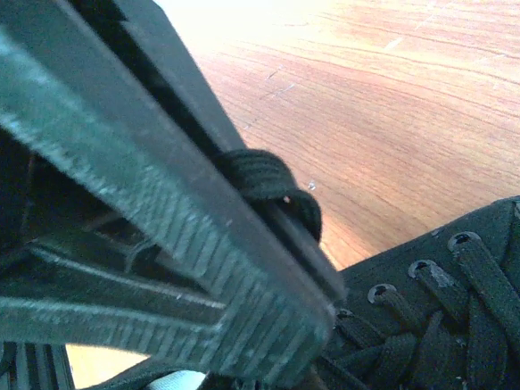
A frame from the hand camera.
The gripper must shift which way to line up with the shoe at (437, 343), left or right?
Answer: That's right.
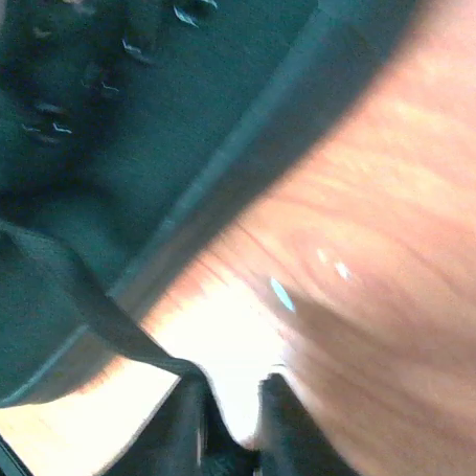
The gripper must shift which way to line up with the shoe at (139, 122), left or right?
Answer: That's left.
